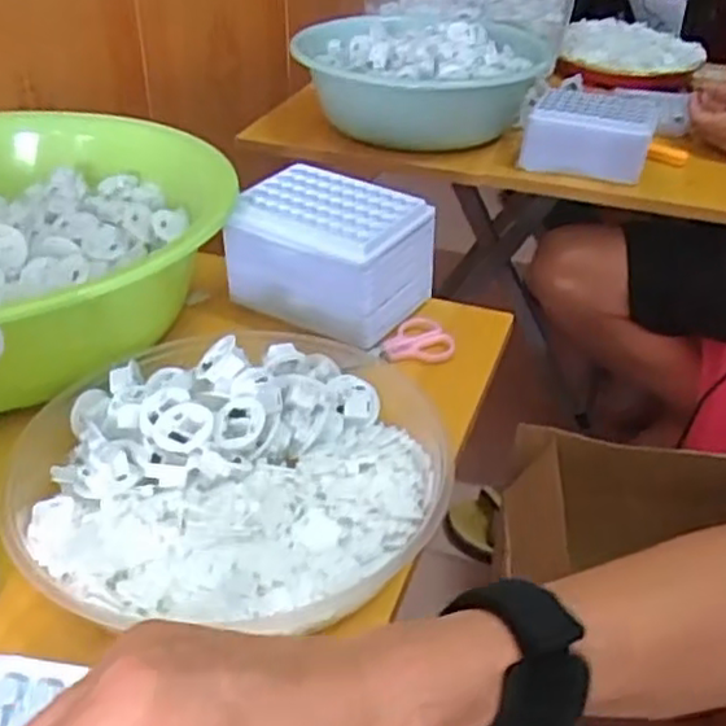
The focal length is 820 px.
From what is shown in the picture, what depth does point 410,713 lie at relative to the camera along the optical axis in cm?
25.2

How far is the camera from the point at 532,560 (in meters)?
0.862

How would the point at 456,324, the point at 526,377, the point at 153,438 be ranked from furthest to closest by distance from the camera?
1. the point at 526,377
2. the point at 456,324
3. the point at 153,438

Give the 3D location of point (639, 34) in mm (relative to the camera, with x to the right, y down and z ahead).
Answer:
(420, -498, 1209)

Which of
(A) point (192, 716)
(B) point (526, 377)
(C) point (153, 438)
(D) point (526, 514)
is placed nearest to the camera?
(A) point (192, 716)

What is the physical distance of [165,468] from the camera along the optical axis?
44.8 cm

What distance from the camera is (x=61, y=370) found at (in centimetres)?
62.4

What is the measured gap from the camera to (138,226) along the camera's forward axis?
613mm

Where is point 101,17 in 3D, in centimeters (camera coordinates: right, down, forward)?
(-34.2, -45.4, 107.3)

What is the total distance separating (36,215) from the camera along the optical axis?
0.631 meters

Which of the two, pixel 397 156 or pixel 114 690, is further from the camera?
pixel 397 156

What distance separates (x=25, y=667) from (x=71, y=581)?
2.04 inches

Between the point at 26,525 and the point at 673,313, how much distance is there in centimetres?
77.2

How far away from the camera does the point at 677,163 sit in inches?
36.25

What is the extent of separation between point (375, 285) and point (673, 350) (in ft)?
1.879

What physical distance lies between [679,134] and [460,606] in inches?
33.77

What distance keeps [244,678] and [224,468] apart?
0.212 metres

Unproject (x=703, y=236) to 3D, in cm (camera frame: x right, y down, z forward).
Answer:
(38.3, -14.2, 90.5)

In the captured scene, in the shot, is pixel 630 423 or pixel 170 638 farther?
pixel 630 423

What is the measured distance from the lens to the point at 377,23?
1.018 meters

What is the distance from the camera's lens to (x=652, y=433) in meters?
1.191

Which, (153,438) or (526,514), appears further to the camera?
(526,514)

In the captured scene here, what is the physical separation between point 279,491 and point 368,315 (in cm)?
17.7
